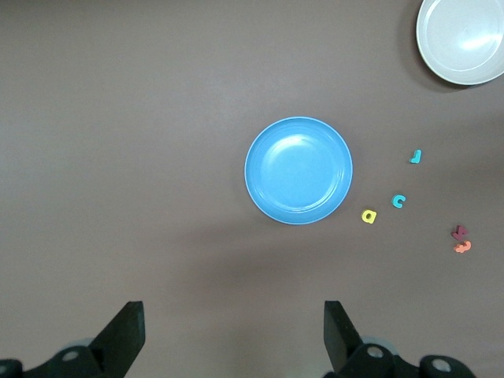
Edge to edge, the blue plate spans 197 mm.
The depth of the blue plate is 574 mm.
